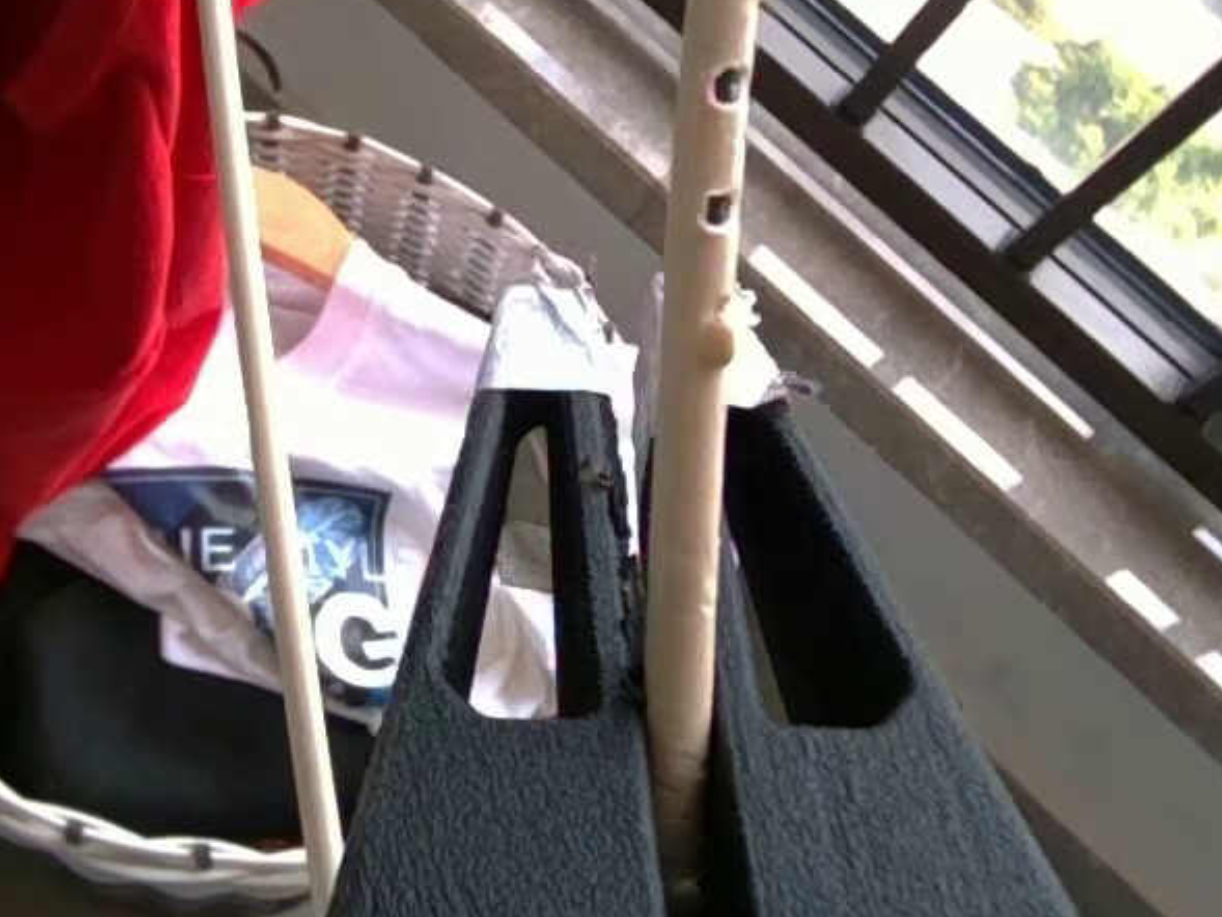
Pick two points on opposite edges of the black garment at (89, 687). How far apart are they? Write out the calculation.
Physical span ~ 8.1 cm
Edge pixels: (25, 796), (138, 605)
Span in the image = sqrt((138 - 25)**2 + (796 - 605)**2) = 222 px
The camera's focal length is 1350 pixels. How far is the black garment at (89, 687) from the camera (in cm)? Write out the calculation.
Distance = focal length * physical span / span in the image = 1350 * 8.1 / 222 = 49.3 cm
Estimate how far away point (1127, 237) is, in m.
0.823
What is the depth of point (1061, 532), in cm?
78.4
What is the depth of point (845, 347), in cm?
79.7
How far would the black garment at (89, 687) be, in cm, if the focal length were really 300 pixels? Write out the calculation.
Distance = focal length * physical span / span in the image = 300 * 8.1 / 222 = 10.9 cm
